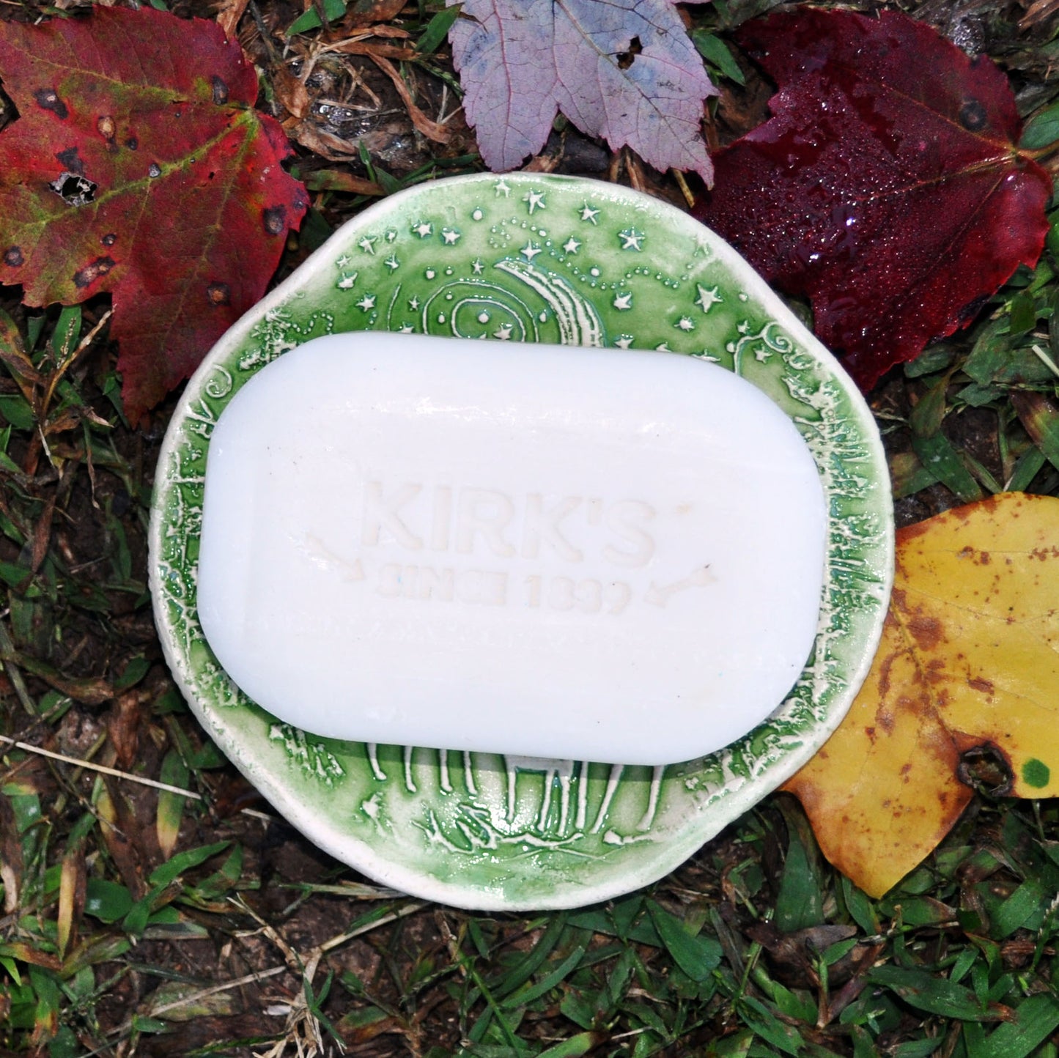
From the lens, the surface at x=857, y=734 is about 27.2 centimetres away.
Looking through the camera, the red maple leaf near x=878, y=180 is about 26.6 centimetres away.
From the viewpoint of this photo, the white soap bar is 24.6 centimetres away.
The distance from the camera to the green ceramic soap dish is 25.8 centimetres.
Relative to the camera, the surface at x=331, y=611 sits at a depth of 24.6 centimetres.
